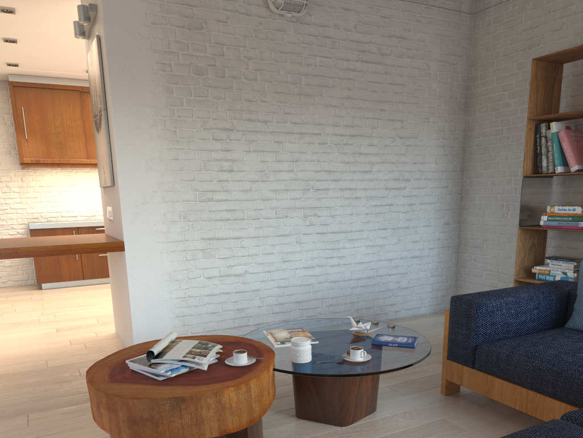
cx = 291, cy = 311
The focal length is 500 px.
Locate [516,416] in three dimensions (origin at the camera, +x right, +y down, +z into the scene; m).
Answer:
(1.25, 0.58, 2.76)

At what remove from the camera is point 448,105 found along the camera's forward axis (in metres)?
4.71

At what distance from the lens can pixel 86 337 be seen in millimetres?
4490

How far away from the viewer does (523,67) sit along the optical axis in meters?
4.26

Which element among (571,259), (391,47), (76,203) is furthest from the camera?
(76,203)

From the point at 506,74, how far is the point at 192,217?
3067 mm

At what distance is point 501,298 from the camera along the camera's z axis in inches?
112

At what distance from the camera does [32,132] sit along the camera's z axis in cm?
664

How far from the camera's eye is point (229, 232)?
395 centimetres

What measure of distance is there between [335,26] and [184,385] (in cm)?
336

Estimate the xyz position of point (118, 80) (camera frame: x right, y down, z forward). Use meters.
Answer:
(-1.18, -1.57, 3.38)

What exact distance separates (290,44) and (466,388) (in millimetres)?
2900

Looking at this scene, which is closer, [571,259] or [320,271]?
[571,259]

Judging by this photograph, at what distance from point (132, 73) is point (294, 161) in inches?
53.9

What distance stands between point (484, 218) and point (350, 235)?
4.59 feet

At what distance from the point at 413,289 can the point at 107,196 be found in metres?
2.96

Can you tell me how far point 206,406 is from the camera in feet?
6.64

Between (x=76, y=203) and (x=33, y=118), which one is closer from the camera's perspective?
(x=33, y=118)

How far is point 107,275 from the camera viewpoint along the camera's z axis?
7.27 metres

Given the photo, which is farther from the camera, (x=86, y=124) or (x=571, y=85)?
(x=86, y=124)

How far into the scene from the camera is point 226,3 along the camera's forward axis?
11.8 ft

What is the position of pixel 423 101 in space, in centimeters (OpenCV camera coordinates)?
(122, -194, 457)

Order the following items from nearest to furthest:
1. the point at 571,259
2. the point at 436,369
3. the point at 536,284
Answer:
1. the point at 536,284
2. the point at 436,369
3. the point at 571,259
